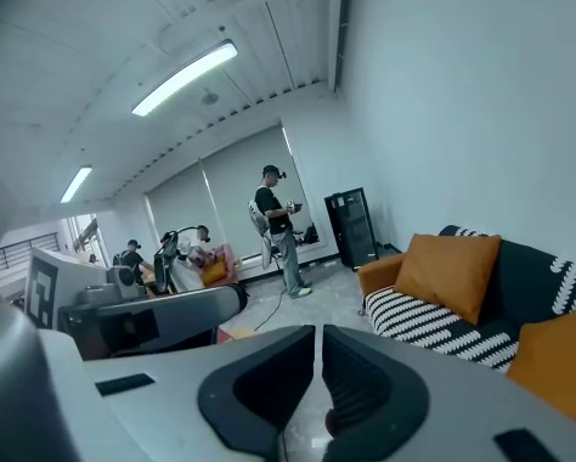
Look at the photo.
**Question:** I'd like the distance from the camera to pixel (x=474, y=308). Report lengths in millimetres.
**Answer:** Its depth is about 472 mm.

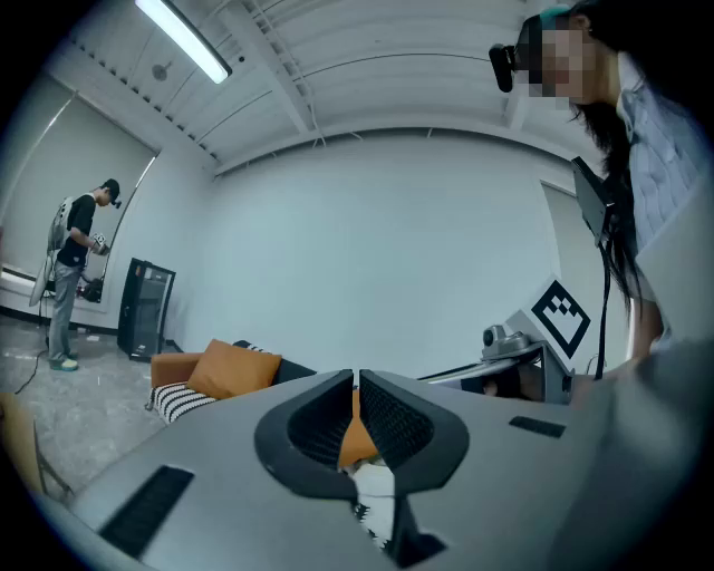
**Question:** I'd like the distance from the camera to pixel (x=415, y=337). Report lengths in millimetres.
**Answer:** Its depth is about 929 mm.

